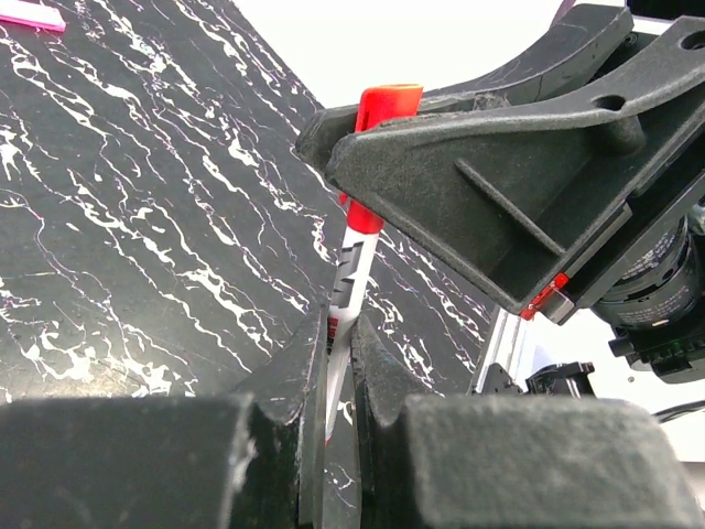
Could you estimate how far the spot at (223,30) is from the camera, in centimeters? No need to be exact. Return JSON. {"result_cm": 63}
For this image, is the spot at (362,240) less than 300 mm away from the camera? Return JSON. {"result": true}
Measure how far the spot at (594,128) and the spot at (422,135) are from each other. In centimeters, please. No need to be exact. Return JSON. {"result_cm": 6}
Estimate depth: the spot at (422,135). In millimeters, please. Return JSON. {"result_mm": 106}
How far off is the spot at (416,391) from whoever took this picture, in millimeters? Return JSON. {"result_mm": 82}
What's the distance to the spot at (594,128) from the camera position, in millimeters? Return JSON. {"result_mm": 125}
